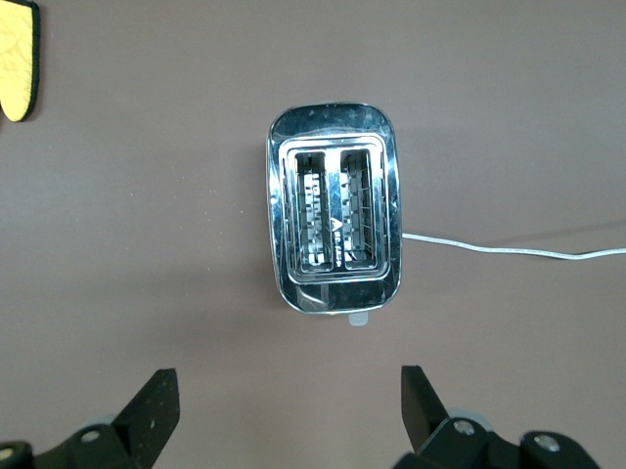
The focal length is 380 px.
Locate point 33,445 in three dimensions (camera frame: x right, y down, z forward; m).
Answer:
(-0.478, 0.356, 0.638)

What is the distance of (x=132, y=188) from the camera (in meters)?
0.609

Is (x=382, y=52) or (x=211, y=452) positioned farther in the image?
(x=211, y=452)

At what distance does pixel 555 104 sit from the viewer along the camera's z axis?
605mm

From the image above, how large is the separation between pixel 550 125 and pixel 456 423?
0.648m

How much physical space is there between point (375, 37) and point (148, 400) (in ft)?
2.016

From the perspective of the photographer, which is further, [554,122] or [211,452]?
[211,452]

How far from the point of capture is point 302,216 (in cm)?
48.6

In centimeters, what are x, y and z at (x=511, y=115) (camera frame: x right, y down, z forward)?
(31.6, -19.4, 60.6)

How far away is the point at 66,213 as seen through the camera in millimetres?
610

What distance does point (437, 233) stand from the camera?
621 millimetres

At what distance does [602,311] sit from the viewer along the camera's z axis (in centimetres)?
63.5

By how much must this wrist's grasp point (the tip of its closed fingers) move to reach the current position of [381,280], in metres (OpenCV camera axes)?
(0.088, -0.007, 0.278)

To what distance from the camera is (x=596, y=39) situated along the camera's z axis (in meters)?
0.597

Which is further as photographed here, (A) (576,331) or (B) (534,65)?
(A) (576,331)

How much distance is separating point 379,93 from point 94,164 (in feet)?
1.544

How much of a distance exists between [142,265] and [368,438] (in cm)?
48.3

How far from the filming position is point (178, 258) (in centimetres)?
61.9

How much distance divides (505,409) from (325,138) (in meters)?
0.565

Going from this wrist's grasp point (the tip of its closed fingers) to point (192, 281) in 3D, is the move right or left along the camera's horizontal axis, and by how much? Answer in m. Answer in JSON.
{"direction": "left", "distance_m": 0.192}

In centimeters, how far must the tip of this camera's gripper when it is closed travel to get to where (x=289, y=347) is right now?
48.9

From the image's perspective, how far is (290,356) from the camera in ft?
2.086

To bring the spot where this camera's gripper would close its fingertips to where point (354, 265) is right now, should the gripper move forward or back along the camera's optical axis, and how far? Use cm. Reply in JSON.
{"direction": "forward", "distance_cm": 28.8}

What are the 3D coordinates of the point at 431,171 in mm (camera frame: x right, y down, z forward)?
(188, -105, 612)

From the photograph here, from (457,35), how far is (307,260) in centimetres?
43.7
